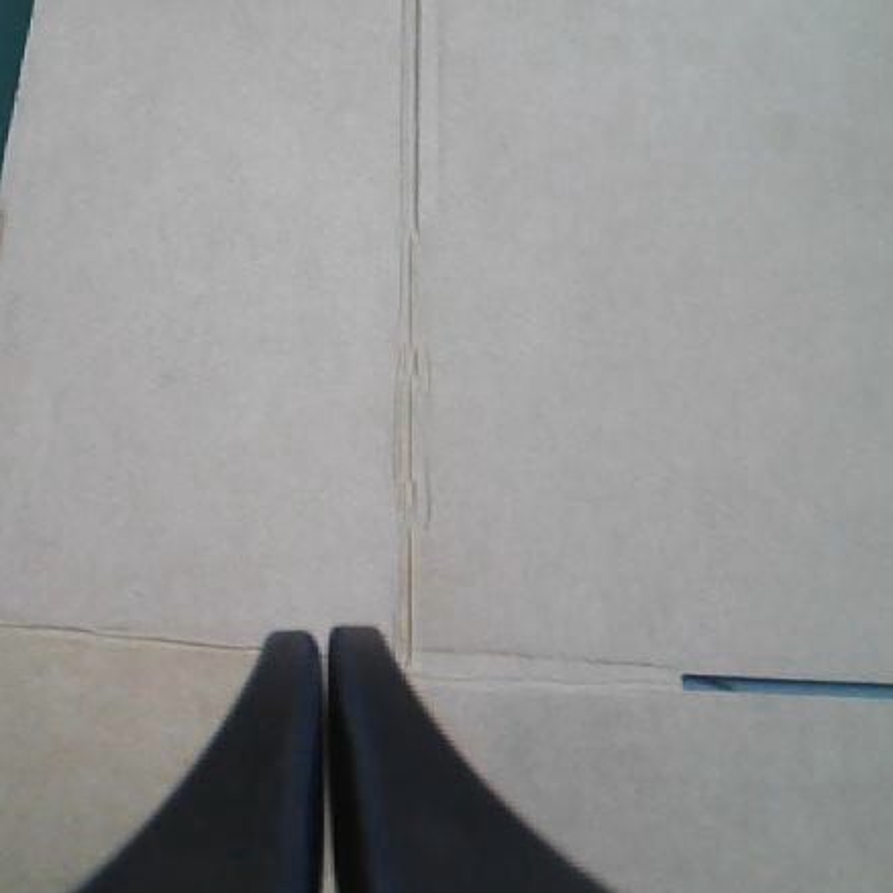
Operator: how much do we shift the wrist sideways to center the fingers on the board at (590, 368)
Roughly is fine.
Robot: That's 7 cm right.
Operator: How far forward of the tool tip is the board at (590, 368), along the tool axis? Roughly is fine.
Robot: Something like 13 cm.
